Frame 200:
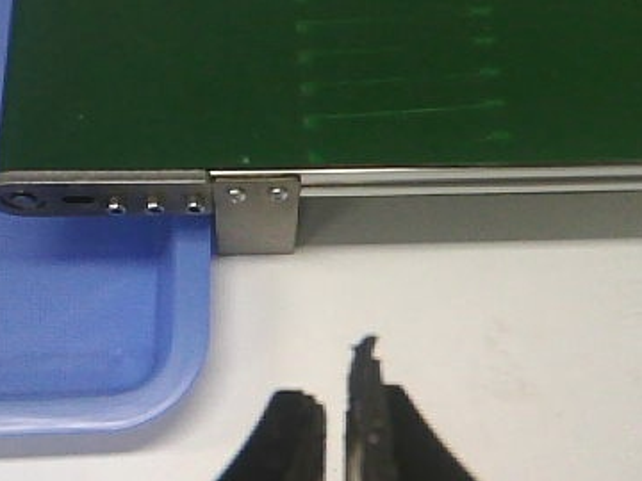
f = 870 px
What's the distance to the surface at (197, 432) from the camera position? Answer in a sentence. Its depth is about 349 millimeters.
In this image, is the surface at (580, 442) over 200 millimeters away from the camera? Yes
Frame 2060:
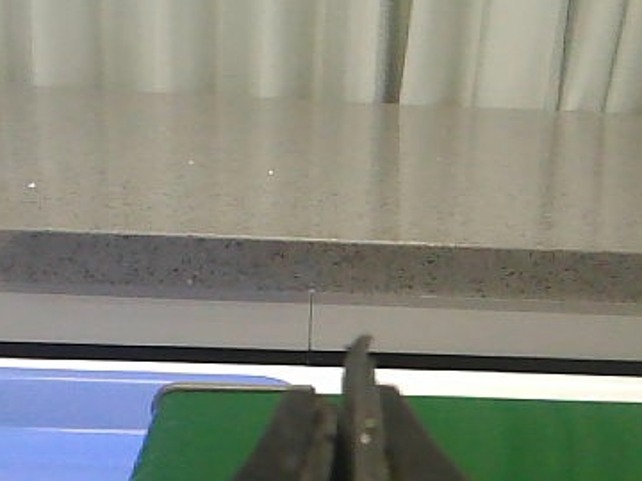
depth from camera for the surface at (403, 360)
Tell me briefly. Maybe 622 millimeters.
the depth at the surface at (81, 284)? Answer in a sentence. It's roughly 605 millimeters from the lens.
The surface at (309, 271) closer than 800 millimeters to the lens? Yes
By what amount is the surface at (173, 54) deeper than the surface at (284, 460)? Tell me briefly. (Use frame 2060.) Around 1028 millimeters deeper.
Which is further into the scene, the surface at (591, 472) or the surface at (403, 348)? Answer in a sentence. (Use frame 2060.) The surface at (403, 348) is further.
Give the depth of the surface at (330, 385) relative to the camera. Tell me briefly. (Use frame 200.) Roughly 363 millimeters from the viewpoint.
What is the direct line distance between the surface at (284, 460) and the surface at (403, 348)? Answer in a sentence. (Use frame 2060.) My estimate is 529 millimeters.
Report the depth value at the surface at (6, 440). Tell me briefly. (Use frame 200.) 335 millimeters or so.
